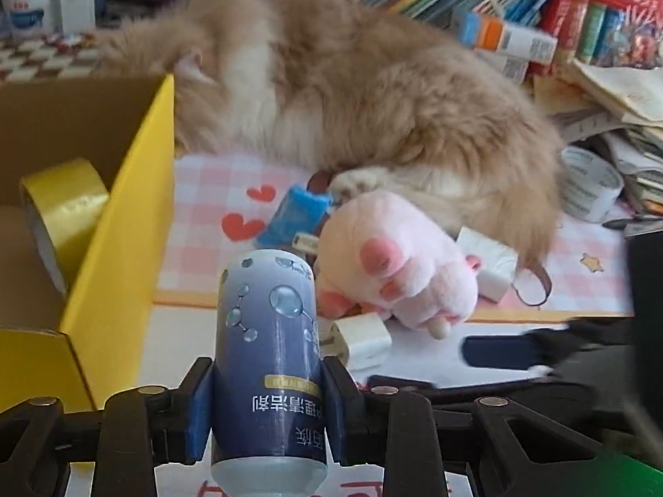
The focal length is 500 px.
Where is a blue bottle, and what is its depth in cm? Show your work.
Pixel: (269, 362)
Opposite edges: (212, 377), (322, 375)
Apparent size = √((322 - 212)² + (377 - 375)²) = 110 px
Physical size ≈ 3.0 cm
Depth = focal length × physical size / apparent size = 500 × 3.0 / 110 = 13.6 cm
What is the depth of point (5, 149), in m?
0.334
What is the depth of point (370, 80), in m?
0.402
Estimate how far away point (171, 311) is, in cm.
31.3
